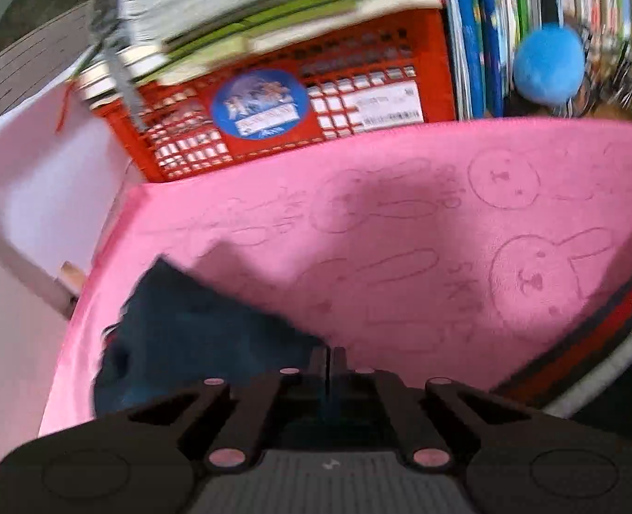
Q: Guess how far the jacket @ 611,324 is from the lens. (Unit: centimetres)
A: 11.5 centimetres
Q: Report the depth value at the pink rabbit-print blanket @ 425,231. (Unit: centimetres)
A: 20.3 centimetres
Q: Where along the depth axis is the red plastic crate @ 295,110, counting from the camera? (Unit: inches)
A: 12.4 inches
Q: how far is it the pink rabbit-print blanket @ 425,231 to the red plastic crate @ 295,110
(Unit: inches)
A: 7.4 inches
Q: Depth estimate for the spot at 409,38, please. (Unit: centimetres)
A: 24.7 centimetres
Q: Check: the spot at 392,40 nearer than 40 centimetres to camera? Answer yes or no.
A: yes
